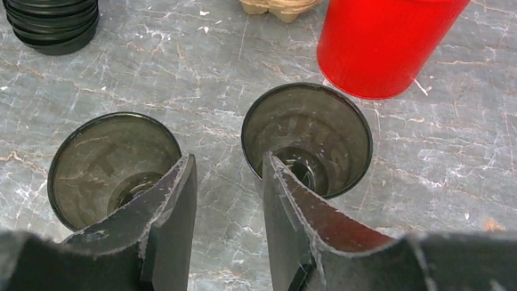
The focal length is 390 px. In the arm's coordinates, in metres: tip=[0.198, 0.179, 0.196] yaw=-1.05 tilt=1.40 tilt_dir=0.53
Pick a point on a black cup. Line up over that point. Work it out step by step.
Black cup: at (117, 154)
Spot straight below the gripper: (235, 254)
Offset right in the image ≈ -0.091 m
Offset up in the image ≈ 0.064 m
Image right, in the arm's axes = (cos(yaw), sin(yaw)) = (cos(-1.05), sin(-1.05)) = (0.498, -0.867)
Image up, in the arm's axes = (-sin(yaw), cos(yaw)) = (0.867, 0.498)
Move = offset right × image right + offset up × image up = -0.091 × (0.498, -0.867) + 0.064 × (0.867, 0.498) = (0.010, 0.111) m
New position = tip + move = (0.198, 0.179) + (0.010, 0.111) = (0.208, 0.290) m
Distance to move = √(0.010² + 0.111²) = 0.111 m
Lined up before moving (within 0.02 m)? 0.111 ≥ 0.02, so no
